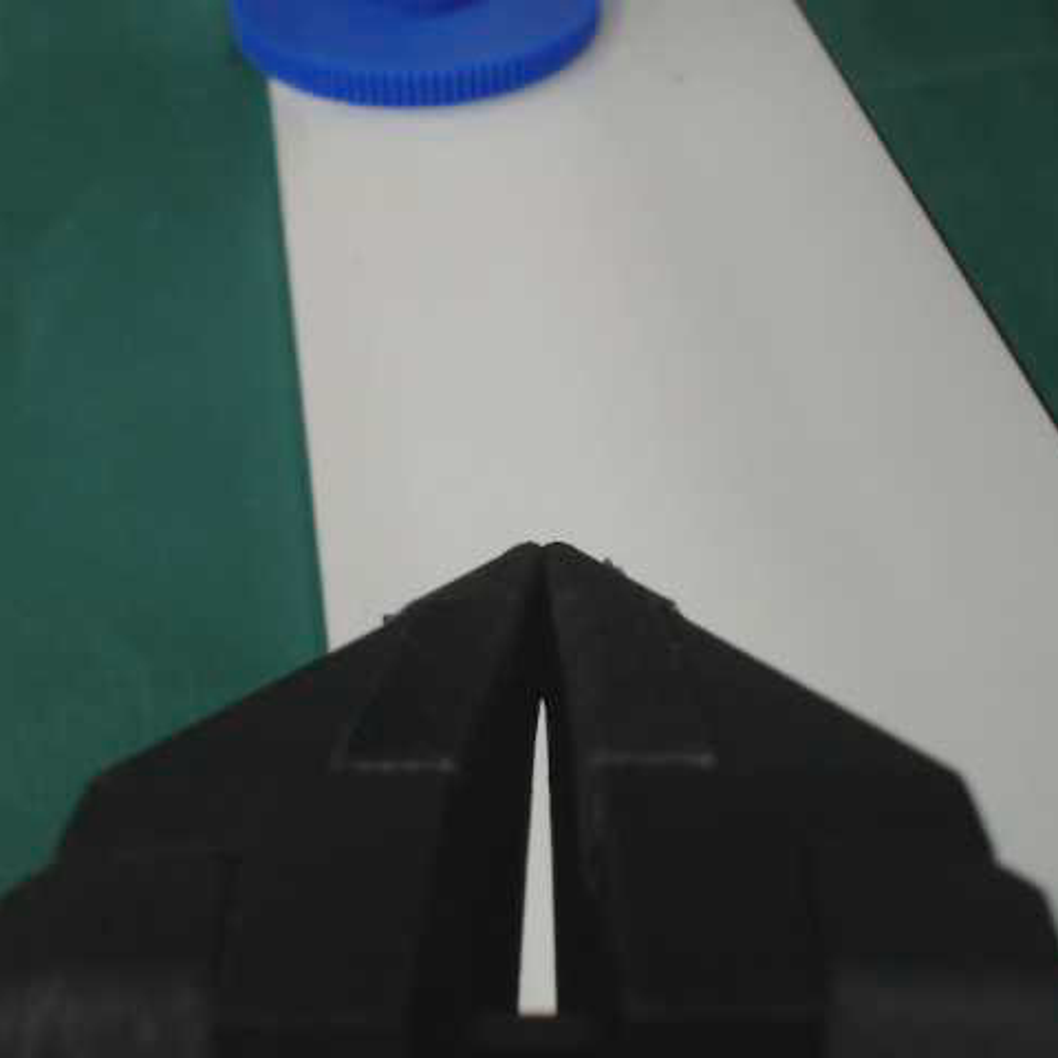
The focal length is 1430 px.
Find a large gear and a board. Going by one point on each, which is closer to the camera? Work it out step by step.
Large gear: at (417, 45), depth ~ 52.9 cm
Board: at (693, 331), depth ~ 44.6 cm
Depths: 44.6 < 52.9
Closer to the camera: board
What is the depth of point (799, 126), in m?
0.518
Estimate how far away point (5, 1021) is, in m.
0.065
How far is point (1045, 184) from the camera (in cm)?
50.0
